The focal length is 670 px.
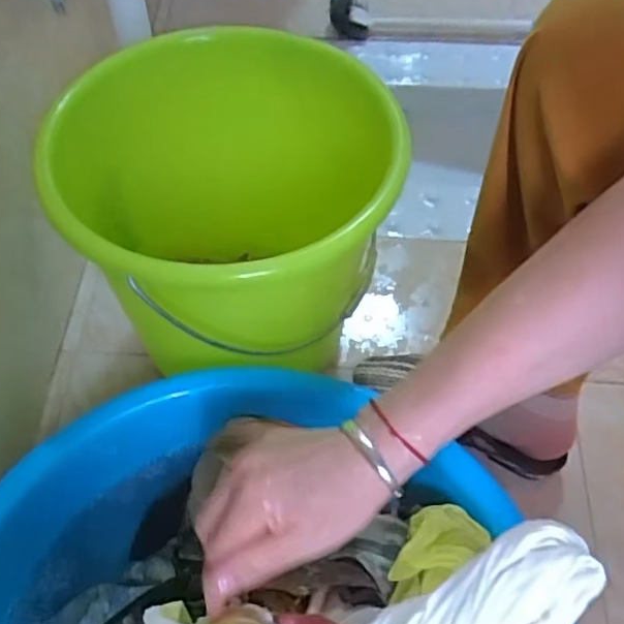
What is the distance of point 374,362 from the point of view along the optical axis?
768 mm

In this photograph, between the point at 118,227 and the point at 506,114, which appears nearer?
the point at 506,114

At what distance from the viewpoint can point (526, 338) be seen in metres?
0.360

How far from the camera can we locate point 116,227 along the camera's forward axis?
2.422 feet

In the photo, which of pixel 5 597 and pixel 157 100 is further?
pixel 157 100

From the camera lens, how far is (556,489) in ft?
2.423

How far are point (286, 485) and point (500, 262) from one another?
24.4 centimetres

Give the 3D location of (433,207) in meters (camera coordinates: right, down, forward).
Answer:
(0.170, -0.146, 0.957)

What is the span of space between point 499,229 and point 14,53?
1.690ft

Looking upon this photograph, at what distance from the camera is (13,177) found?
671mm

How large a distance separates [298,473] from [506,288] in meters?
0.157

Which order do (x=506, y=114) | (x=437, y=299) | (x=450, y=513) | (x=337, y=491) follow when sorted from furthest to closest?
(x=437, y=299)
(x=450, y=513)
(x=506, y=114)
(x=337, y=491)

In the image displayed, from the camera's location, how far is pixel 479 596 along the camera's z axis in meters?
0.318

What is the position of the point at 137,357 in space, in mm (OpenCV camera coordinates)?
(-214, 57, 806)

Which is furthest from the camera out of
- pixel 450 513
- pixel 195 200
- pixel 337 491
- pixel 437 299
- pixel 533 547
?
pixel 437 299

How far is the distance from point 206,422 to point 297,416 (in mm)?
85

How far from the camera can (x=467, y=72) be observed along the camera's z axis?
1100 mm

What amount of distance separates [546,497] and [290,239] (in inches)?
16.25

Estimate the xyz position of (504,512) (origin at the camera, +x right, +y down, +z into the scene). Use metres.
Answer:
(0.156, 0.164, 0.540)

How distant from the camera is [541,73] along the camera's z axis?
0.405 meters

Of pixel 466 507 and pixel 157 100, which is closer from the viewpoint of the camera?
pixel 466 507

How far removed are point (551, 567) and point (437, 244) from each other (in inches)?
25.39

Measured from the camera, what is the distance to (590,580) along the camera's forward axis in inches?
12.25
